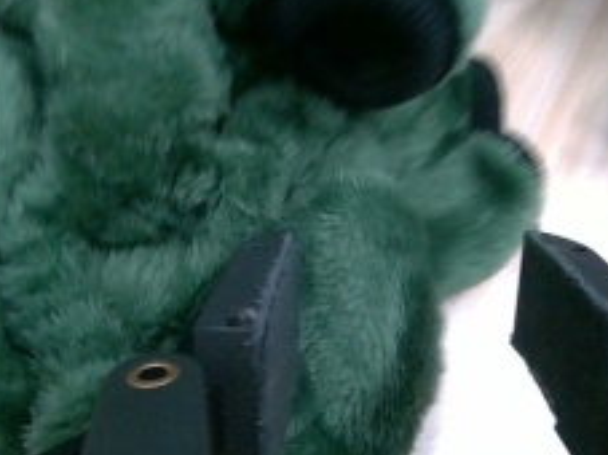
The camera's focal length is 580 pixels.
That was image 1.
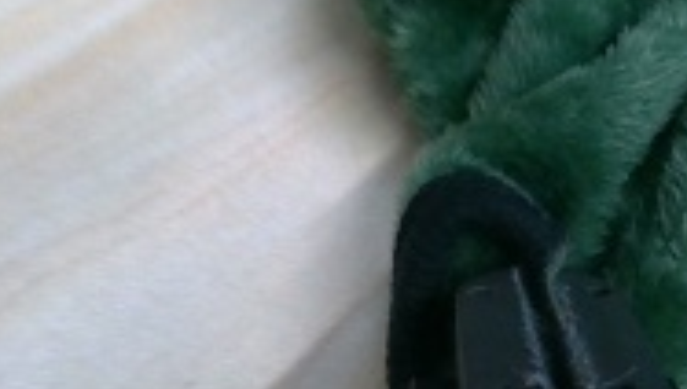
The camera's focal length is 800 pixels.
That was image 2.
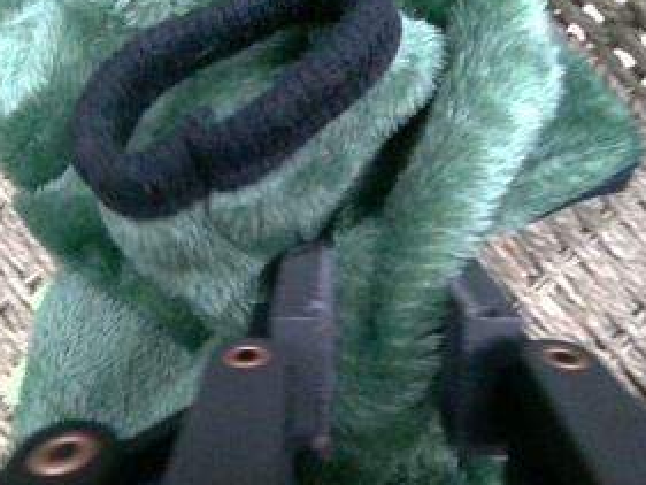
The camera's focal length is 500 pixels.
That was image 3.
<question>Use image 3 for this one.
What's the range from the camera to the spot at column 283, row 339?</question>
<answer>Approximately 7.5 cm</answer>
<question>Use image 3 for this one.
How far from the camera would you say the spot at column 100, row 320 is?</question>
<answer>Approximately 10.5 cm</answer>
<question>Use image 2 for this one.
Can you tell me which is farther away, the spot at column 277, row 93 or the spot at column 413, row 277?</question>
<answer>The spot at column 277, row 93</answer>
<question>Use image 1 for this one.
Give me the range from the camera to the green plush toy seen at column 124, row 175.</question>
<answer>Approximately 11.1 cm</answer>
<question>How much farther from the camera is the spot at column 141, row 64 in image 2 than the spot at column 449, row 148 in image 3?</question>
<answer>5.0 cm</answer>
